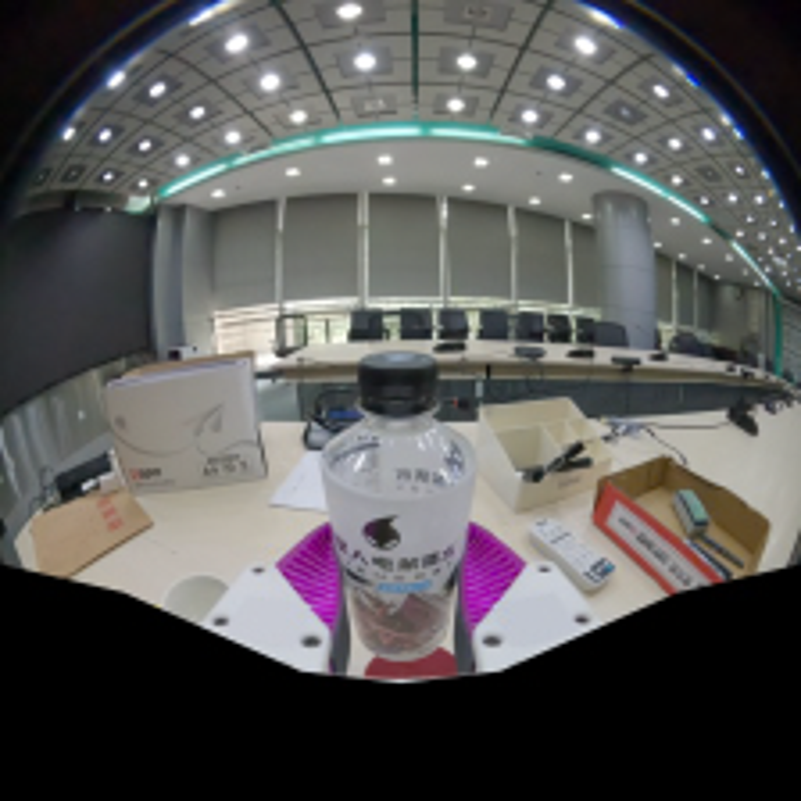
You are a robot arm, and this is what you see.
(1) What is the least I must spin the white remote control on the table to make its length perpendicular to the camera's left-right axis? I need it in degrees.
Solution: 24 degrees
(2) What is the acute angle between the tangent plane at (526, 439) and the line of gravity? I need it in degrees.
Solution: 1 degree
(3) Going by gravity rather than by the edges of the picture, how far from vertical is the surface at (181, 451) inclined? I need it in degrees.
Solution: 1 degree
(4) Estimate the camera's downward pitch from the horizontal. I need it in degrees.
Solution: 17 degrees
